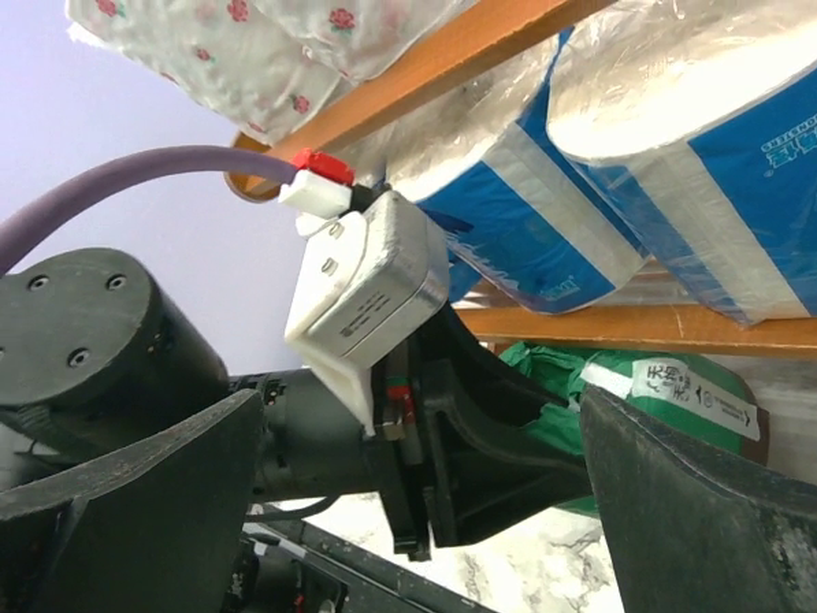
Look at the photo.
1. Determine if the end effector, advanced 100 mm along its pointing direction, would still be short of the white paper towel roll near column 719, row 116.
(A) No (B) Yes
A
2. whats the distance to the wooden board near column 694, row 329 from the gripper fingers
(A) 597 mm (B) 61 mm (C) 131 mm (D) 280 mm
C
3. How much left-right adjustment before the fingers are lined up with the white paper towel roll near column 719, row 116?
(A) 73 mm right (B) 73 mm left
A
